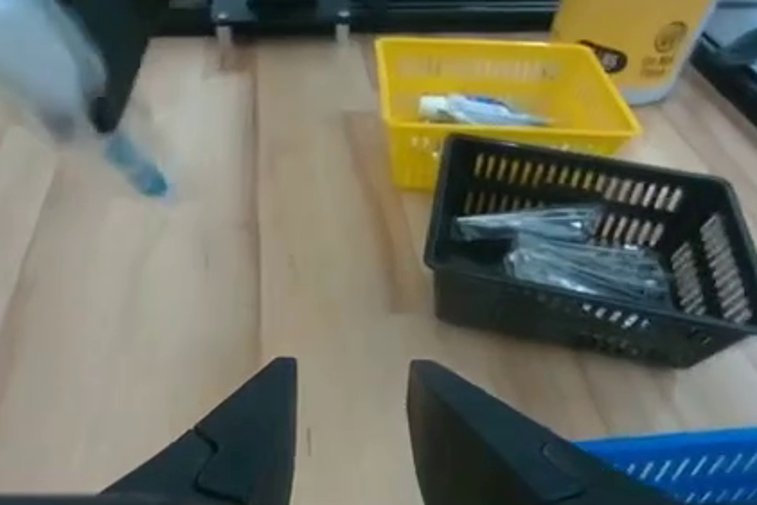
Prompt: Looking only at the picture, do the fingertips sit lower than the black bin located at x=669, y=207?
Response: Yes.

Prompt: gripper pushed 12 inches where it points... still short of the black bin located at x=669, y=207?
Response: No.

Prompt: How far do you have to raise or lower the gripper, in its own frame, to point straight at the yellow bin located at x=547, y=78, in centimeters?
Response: Up by 4.5 centimeters.

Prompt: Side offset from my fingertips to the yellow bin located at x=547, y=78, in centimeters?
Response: Right by 16.5 centimeters.

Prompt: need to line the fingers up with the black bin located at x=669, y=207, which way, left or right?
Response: Right.

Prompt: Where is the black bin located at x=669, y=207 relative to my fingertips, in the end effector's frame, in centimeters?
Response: Right by 19.5 centimeters; down by 2.1 centimeters; forward by 22.7 centimeters.

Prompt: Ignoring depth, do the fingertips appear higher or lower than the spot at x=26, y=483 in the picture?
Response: Higher.

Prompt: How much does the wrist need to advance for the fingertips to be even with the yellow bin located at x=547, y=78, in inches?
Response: 14.0 inches.

